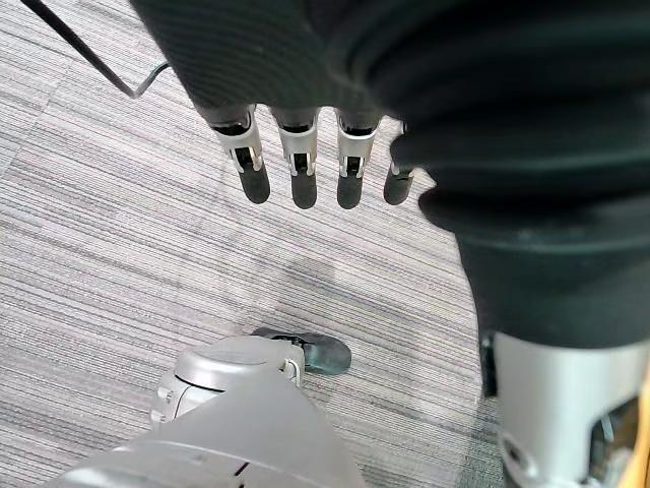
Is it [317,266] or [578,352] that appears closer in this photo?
[578,352]

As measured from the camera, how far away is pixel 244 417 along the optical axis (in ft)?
0.547

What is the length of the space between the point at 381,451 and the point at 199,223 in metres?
0.509

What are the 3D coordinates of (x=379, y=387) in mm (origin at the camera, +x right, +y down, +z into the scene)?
(81, 241, 554)

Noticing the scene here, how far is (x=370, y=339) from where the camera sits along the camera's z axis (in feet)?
1.853

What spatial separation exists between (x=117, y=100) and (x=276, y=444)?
2.111ft

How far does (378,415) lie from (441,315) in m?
0.216

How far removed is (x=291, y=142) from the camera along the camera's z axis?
0.162 meters

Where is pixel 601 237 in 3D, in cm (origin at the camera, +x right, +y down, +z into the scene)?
(3.5, -0.2, 4.0)

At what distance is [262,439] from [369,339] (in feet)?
1.438

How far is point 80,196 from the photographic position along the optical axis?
20.05 inches

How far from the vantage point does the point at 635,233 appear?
0.132ft

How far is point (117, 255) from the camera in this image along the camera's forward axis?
507mm

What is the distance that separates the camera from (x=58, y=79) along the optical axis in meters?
0.527

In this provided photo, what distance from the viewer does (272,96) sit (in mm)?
88

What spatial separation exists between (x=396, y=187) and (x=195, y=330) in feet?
1.551

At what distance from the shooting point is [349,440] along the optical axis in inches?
20.92

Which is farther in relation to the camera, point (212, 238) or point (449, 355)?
point (449, 355)

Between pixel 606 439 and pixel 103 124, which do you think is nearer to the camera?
pixel 606 439

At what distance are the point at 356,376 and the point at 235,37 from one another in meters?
0.555

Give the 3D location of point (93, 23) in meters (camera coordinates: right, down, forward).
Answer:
(-0.434, -0.413, 0.548)
